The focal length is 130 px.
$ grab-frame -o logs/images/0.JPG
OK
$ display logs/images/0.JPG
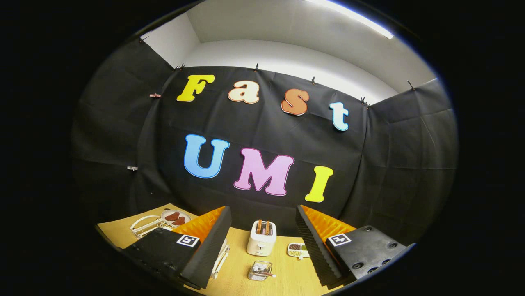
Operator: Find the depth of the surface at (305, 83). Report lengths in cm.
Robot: 95.2
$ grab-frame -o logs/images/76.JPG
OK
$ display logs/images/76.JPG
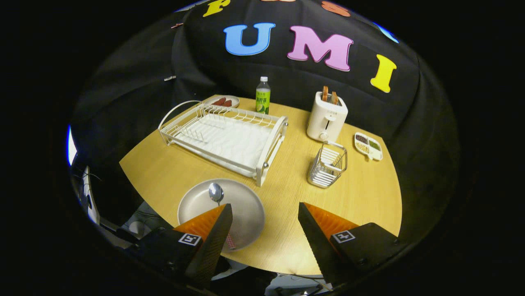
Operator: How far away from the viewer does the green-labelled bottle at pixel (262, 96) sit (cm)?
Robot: 49.9
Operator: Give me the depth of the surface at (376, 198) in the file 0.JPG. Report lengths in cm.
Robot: 69.8
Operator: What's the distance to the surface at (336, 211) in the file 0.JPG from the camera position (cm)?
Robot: 85.8
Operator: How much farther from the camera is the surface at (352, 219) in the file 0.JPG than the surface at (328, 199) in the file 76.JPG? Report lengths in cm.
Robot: 46.0
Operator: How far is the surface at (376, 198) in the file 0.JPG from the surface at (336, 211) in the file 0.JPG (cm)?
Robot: 35.1
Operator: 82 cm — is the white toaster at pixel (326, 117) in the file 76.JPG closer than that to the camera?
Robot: yes
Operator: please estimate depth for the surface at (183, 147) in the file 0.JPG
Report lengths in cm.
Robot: 83.7
